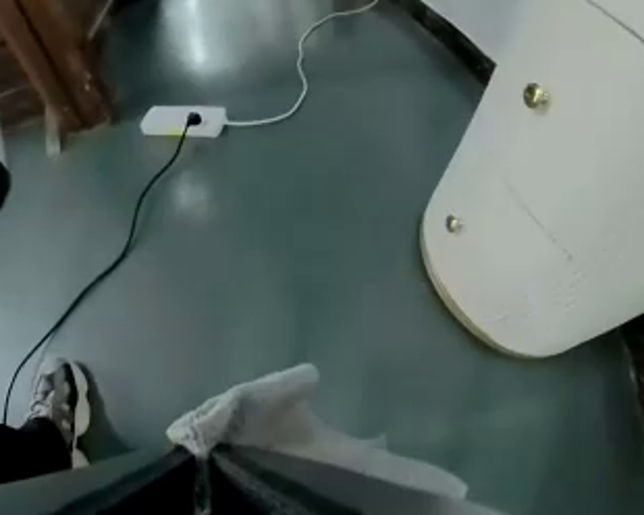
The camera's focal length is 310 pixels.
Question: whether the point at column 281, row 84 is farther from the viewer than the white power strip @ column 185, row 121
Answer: Yes

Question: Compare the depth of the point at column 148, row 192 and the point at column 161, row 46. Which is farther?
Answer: Measured from the camera, the farther of the point at column 148, row 192 and the point at column 161, row 46 is the point at column 161, row 46.

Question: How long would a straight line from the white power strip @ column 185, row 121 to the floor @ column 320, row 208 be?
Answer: The vector from the white power strip @ column 185, row 121 to the floor @ column 320, row 208 has a length of 44 centimetres.

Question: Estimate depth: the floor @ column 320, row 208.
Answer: Relative to the camera, the floor @ column 320, row 208 sits at a depth of 67 centimetres.

